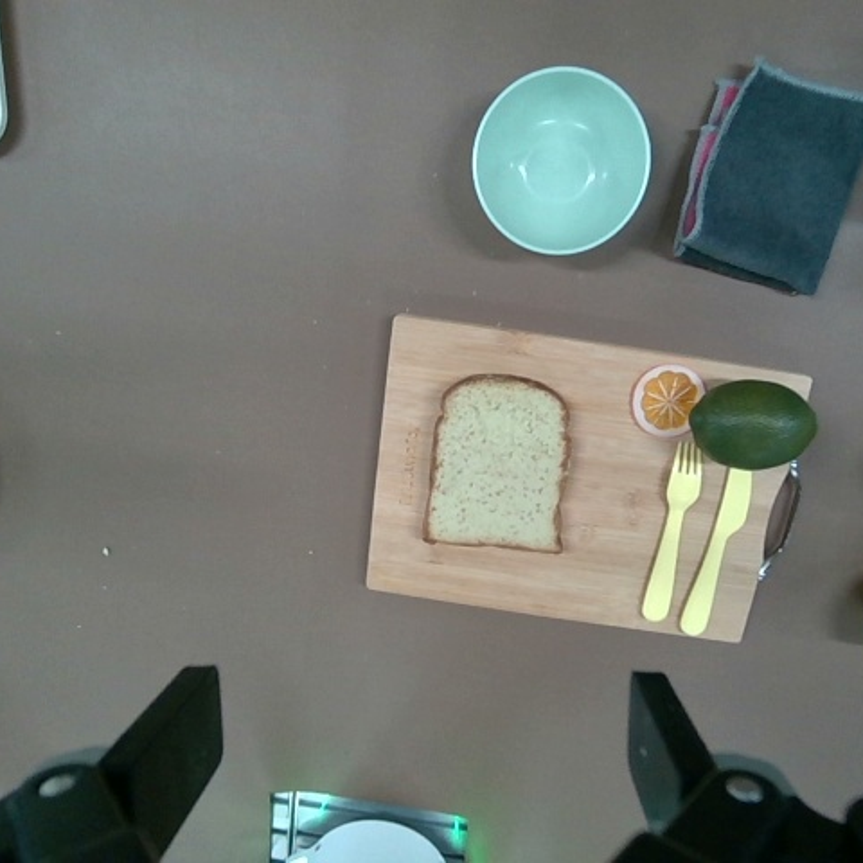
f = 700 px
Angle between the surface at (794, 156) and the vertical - 88°
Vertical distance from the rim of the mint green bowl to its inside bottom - 3.7 cm
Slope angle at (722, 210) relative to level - 33°
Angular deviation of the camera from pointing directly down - 17°
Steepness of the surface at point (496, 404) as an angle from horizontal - 1°
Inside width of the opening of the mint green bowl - 11.2 cm
